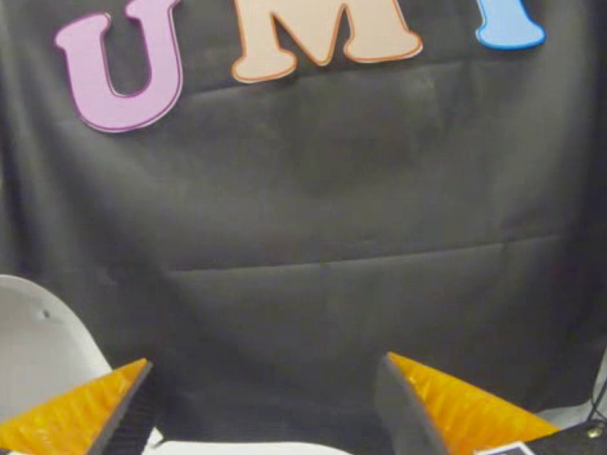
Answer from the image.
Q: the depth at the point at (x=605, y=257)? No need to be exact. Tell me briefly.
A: Roughly 76 centimetres from the viewpoint.
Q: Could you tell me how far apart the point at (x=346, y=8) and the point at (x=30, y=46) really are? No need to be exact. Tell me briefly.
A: They're about 74 centimetres apart.
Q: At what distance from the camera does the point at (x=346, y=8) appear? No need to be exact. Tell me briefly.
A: 70 centimetres or so.
